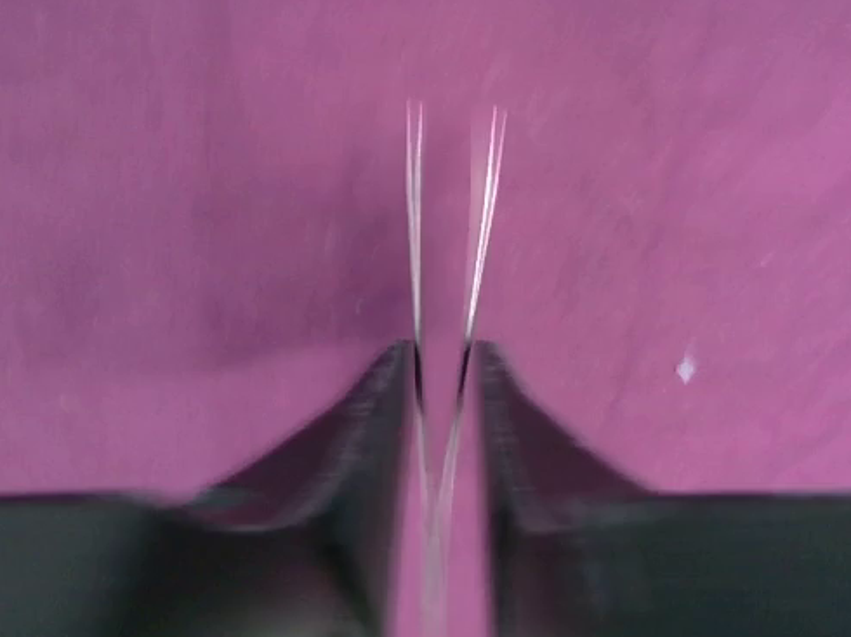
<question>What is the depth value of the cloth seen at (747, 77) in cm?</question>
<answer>17.0 centimeters</answer>
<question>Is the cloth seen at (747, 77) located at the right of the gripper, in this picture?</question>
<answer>yes</answer>
